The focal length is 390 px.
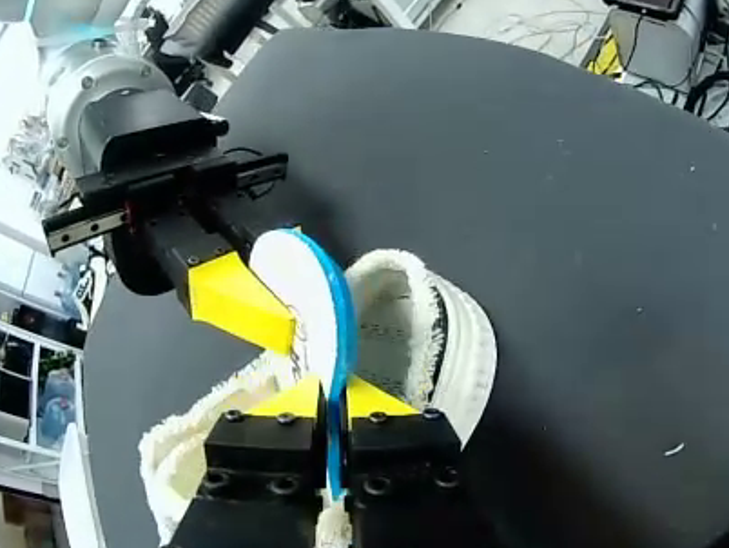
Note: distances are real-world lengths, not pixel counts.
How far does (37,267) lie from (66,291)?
0.520 metres

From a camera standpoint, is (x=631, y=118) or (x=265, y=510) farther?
(x=631, y=118)

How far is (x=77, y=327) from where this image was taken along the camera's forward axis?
9.830 feet

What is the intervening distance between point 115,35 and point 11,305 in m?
3.971

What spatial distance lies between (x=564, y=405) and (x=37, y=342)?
148.55 inches

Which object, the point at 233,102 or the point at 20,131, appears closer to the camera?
the point at 233,102

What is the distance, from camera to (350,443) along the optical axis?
81mm

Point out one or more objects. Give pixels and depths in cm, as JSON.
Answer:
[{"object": "shoe", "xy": [450, 340], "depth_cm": 12.5}, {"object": "insole", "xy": [296, 285], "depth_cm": 12.3}]

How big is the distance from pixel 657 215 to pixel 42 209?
16.426 feet

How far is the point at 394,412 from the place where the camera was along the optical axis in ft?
0.307

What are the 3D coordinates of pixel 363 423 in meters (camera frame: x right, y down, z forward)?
(0.000, 0.036, 0.088)

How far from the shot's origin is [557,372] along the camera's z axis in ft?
0.464

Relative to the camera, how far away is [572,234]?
155 millimetres

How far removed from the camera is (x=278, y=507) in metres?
0.065

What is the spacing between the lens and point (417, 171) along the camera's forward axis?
0.731 ft

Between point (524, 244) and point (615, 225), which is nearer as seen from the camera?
point (615, 225)

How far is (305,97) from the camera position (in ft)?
1.112

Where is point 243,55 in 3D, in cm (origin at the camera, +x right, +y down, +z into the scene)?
(-38.3, -70.3, 104.8)
